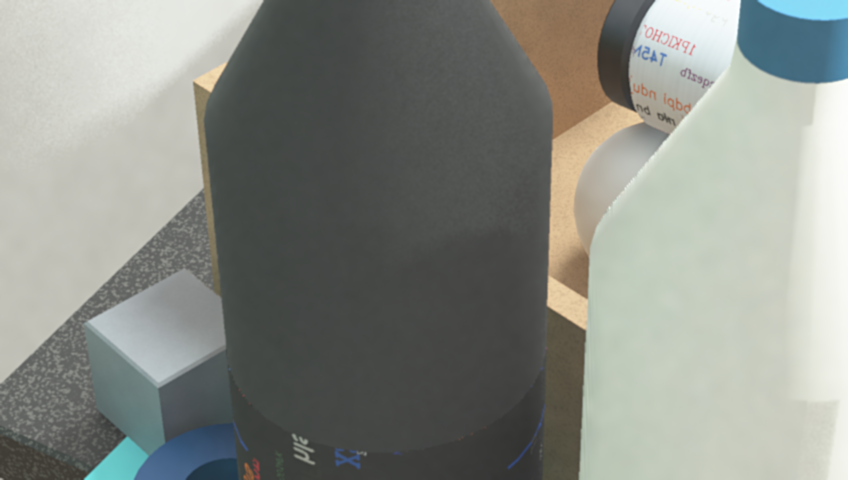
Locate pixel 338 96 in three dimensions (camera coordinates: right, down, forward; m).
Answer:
(-0.020, -0.034, 0.508)

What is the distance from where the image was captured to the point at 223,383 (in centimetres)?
76.7

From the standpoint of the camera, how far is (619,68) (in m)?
0.79

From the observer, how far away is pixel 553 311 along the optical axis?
658 millimetres

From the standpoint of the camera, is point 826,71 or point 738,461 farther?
point 738,461

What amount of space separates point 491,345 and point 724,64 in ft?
0.77

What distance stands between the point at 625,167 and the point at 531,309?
247mm

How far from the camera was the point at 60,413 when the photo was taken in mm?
797

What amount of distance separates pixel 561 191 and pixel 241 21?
577mm

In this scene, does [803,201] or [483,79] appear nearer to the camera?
[803,201]

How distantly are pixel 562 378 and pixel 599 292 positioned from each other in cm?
18.2

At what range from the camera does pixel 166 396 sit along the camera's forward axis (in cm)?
74.9

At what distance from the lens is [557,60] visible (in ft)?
2.92

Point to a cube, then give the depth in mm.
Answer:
[161, 361], 752 mm

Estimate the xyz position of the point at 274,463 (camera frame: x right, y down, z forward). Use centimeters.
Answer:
(-4.0, 6.0, 58.3)

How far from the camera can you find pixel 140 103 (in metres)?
1.35

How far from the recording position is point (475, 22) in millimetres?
518

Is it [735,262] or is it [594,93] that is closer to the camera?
[735,262]
